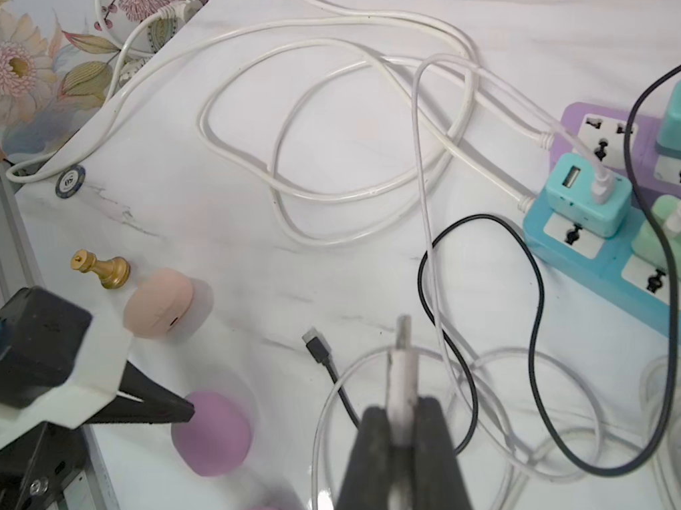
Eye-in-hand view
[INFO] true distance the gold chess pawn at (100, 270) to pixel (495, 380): 36.0 cm
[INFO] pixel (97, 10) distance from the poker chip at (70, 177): 20.4 cm
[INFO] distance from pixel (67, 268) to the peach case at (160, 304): 16.1 cm
